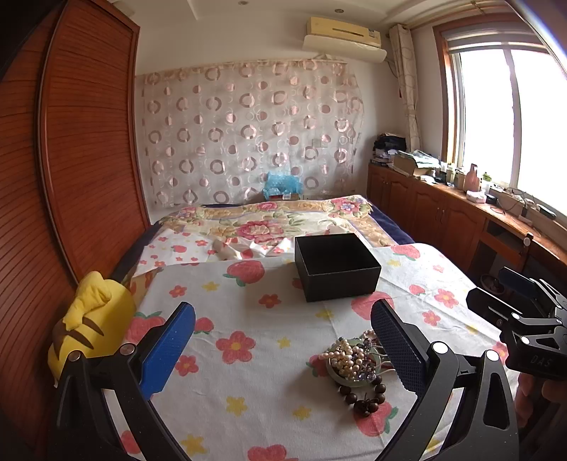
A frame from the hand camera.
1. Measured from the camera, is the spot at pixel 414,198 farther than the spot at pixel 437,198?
yep
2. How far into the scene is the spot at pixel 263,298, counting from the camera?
1.2 ft
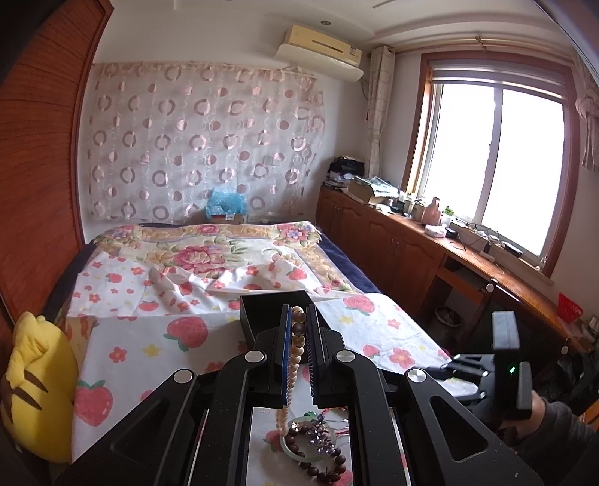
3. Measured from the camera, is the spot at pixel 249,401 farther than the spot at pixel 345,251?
nope
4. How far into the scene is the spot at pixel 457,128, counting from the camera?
4.6 ft
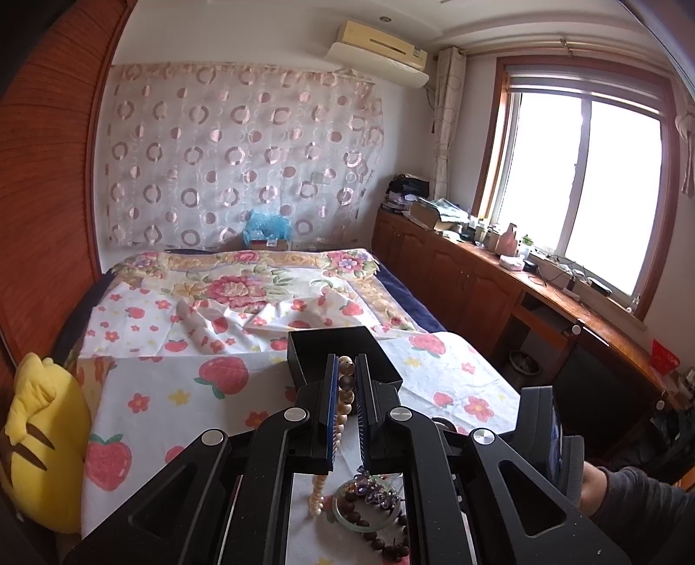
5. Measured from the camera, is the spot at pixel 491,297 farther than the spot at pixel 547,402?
yep
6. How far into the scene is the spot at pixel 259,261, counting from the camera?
4.4 ft
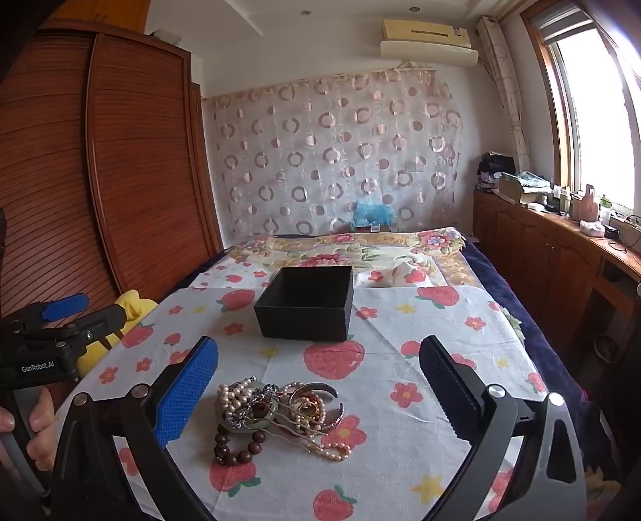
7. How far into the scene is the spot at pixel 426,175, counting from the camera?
6.2 ft
